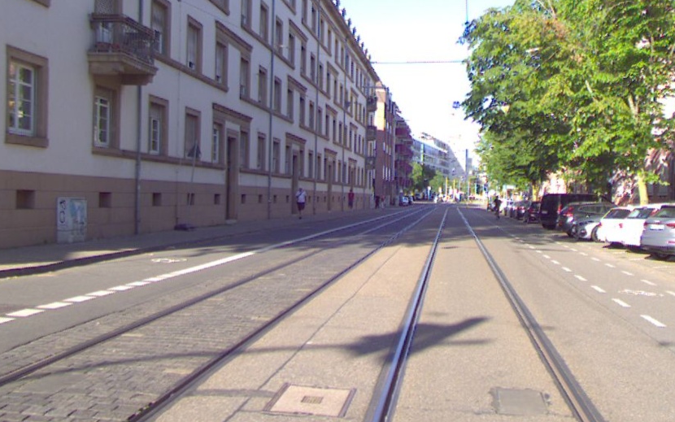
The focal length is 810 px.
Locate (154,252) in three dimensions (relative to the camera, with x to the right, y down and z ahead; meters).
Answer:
(-4.32, 0.95, 19.11)

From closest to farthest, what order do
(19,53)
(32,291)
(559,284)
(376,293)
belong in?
(32,291) < (376,293) < (559,284) < (19,53)

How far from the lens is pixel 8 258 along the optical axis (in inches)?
594

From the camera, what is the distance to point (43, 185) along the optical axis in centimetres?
1904

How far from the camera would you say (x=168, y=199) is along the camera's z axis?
1082 inches

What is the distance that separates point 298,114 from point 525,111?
1433 centimetres

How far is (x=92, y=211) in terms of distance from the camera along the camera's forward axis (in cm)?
2169

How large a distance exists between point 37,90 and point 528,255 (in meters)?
12.6

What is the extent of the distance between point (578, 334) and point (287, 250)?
1197cm

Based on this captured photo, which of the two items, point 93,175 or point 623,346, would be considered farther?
point 93,175

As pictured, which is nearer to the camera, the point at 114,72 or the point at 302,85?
the point at 114,72

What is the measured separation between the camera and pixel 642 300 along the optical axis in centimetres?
1242

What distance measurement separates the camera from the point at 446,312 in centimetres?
1030

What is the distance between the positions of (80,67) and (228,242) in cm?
612

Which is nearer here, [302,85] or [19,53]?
[19,53]

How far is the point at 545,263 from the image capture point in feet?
61.8

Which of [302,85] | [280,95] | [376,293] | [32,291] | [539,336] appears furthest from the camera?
[302,85]

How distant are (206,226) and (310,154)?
85.8 ft

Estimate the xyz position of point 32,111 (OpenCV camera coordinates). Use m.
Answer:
(-7.14, -2.23, 18.95)

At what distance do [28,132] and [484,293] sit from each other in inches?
446

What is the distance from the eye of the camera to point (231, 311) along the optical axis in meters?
9.94

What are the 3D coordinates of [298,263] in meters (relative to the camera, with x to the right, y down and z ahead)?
(-0.79, 1.05, 16.69)

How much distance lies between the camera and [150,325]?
8.88m
